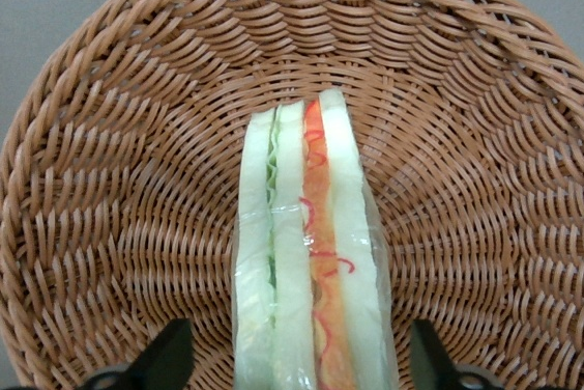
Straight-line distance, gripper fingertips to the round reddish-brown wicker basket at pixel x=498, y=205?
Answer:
0.121 m
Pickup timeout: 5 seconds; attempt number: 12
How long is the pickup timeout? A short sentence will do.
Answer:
The pickup timeout is 5 seconds.
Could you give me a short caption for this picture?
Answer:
A wrapped snack with colorful layers waits between two dark gripper tips.
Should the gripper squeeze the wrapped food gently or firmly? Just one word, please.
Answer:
Gently
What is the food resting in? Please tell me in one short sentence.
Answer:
It is resting in a round woven wicker basket.
